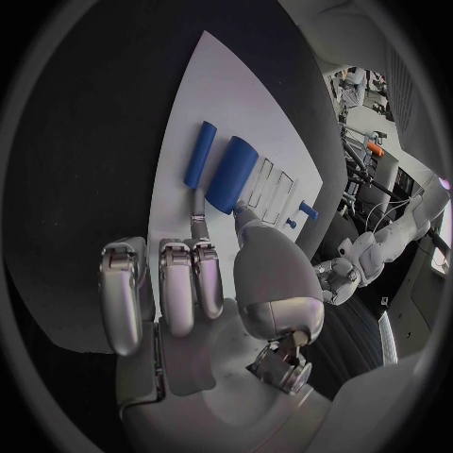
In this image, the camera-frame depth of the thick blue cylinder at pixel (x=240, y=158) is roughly 11.0 cm.
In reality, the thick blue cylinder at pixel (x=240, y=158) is 3.0 cm wide.
